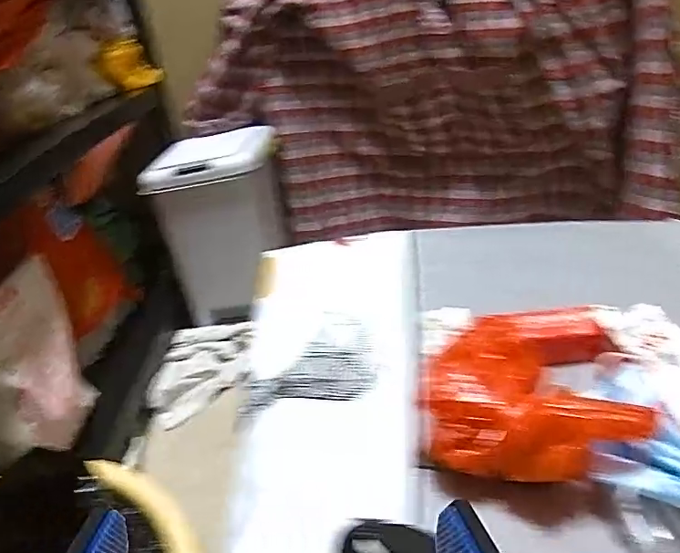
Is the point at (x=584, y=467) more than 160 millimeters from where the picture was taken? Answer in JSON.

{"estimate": true}

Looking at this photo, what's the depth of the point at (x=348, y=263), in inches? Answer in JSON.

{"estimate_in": 21.2}

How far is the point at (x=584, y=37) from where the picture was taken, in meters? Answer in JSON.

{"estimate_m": 0.665}

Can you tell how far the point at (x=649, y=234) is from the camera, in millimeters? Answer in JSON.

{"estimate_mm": 545}

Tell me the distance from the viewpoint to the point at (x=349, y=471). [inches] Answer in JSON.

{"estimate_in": 12.4}

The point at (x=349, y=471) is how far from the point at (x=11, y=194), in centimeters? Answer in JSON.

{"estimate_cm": 47.3}

